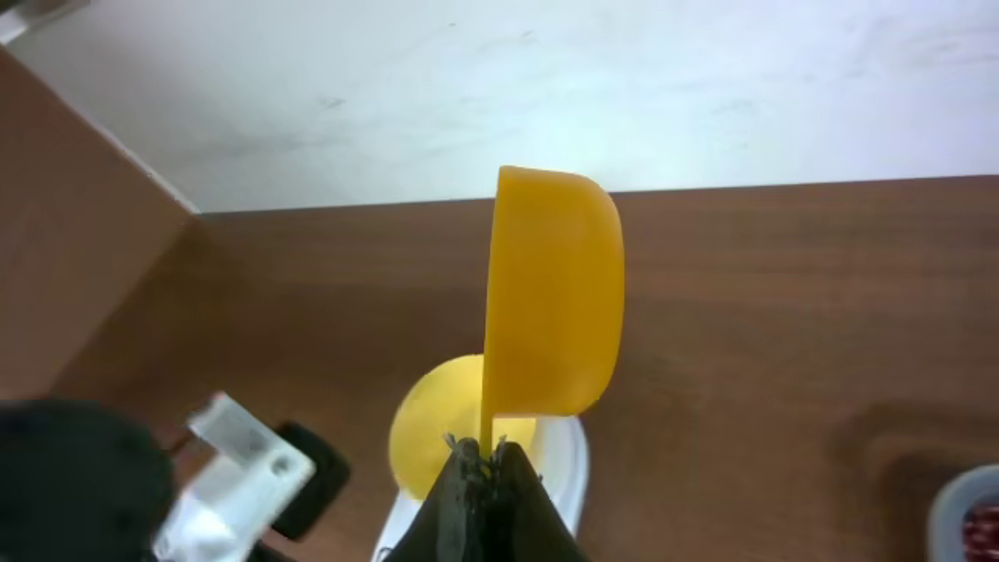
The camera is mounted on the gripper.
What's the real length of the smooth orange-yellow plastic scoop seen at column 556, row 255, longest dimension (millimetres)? 51 millimeters
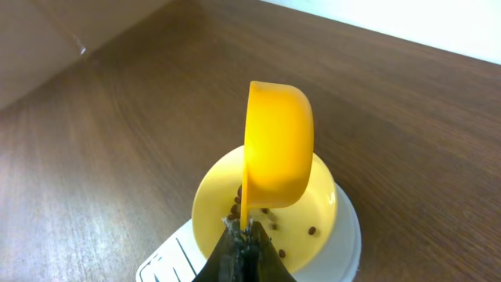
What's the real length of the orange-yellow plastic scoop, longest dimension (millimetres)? 52 millimeters
